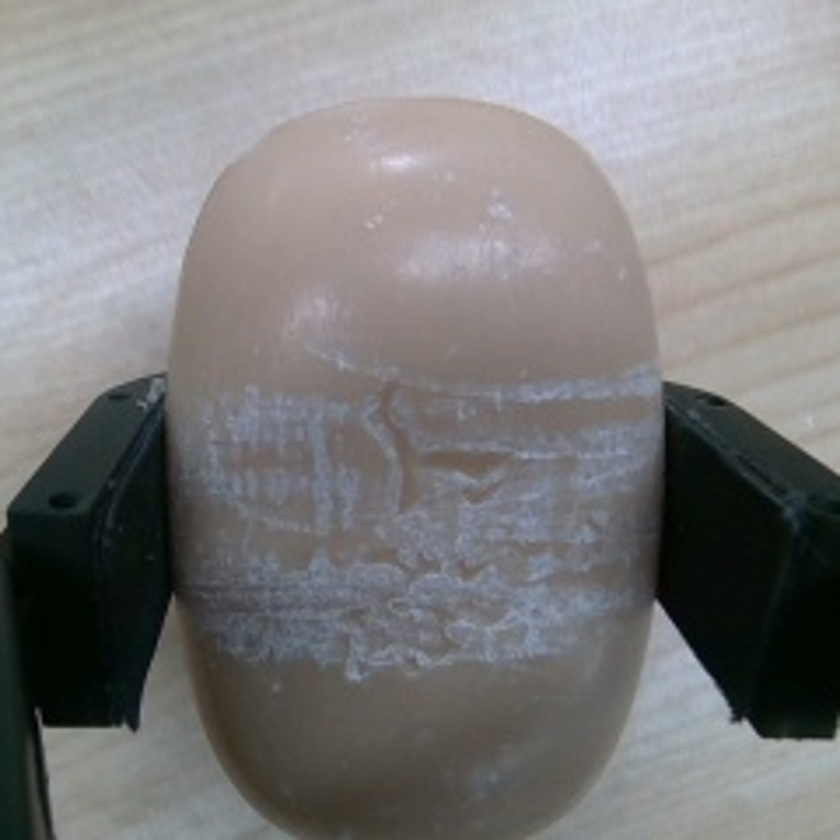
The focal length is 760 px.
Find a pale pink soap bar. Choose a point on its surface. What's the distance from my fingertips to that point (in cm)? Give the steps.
Where the fingertips would meet: at (397, 434), depth ~ 11.2 cm
Pale pink soap bar: at (418, 418), depth ~ 6.7 cm
Forward = object depth - fingertip depth = 6.7 - 11.2 = -4.5 cm
Right of the fingertips ~ -0.2 cm
Down from the fingertips ~ -0.2 cm
Straight-line distance = sqrt(forward**2 + right**2 + down**2) = sqrt((-4.5)**2 + (-0.2)**2 + (-0.2)**2) = 4.5 cm
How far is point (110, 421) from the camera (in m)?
0.081
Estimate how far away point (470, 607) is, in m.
0.070
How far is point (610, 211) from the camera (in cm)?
7.4
